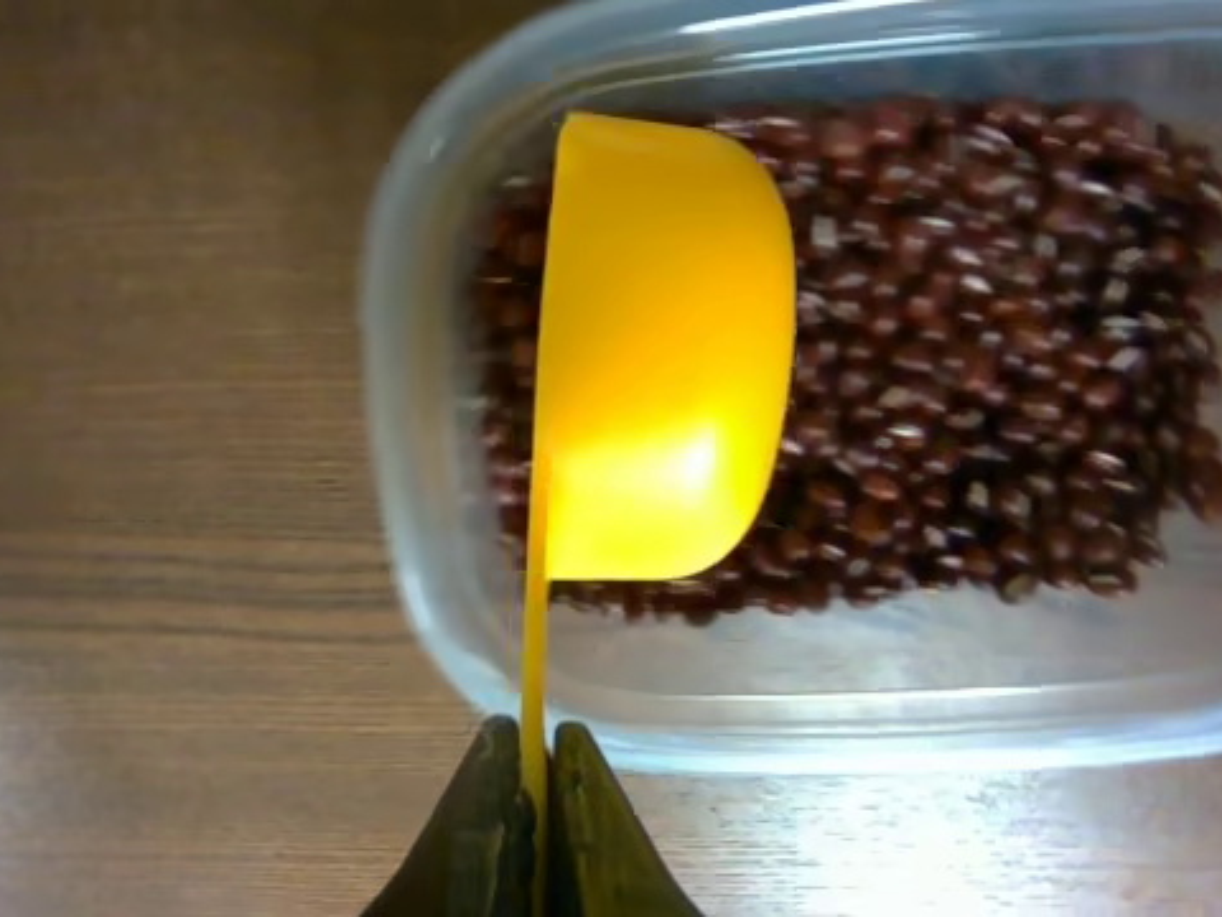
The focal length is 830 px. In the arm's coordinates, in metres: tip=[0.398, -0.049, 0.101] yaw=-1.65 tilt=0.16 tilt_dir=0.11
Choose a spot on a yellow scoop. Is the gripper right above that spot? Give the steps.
Yellow scoop: at (668, 289)
Where the gripper would land: (561, 478)
Error right in the picture ≈ 0.015 m
Error up in the picture ≈ 0.051 m
Picture right, in the arm's axes = (cos(yaw), sin(yaw)) = (cos(-1.65), sin(-1.65)) = (-0.079, -0.997)
Picture up, in the arm's axes = (-sin(yaw), cos(yaw)) = (0.997, -0.079)
Move = error right * picture right + error up * picture up = 0.015 * (-0.079, -0.997) + 0.051 * (0.997, -0.079) = (0.050, -0.019) m
Goal = tip + move = (0.398, -0.049) + (0.050, -0.019) = (0.448, -0.068) m
Distance to move = sqrt(0.050^2 + (-0.019)^2) = 0.053 m
Lined up (within 0.02 m)? 0.053 >= 0.02, so no
